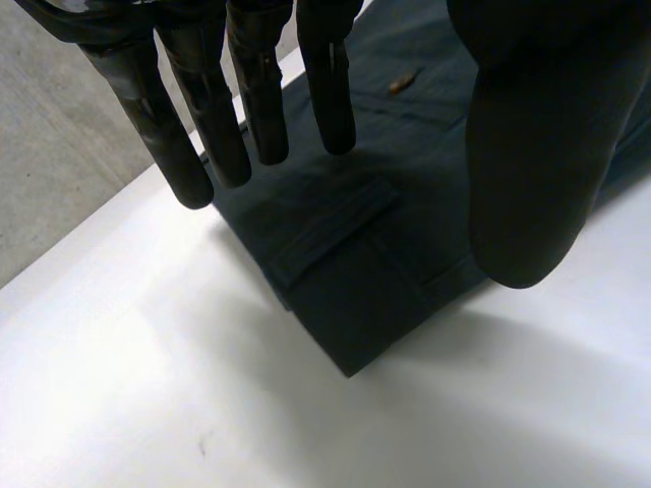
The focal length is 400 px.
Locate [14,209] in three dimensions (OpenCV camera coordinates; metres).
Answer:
(-0.407, -0.049, 0.517)

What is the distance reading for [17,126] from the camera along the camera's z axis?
0.507m

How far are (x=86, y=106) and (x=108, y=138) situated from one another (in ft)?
0.161

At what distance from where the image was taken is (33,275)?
0.480 metres

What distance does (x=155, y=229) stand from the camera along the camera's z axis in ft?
1.260

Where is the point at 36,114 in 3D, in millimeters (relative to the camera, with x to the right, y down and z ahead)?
(-380, -175, 518)

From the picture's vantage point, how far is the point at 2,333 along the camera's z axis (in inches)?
14.79

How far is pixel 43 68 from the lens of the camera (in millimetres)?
517

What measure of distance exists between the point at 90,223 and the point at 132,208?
0.374ft

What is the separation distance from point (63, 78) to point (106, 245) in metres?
0.287

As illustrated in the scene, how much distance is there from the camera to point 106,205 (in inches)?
22.28

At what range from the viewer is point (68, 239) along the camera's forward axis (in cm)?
52.8

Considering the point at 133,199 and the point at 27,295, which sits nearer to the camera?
the point at 27,295

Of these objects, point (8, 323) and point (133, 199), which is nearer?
point (8, 323)

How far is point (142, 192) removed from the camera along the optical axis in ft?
1.652

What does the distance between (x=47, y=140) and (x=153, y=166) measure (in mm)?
136
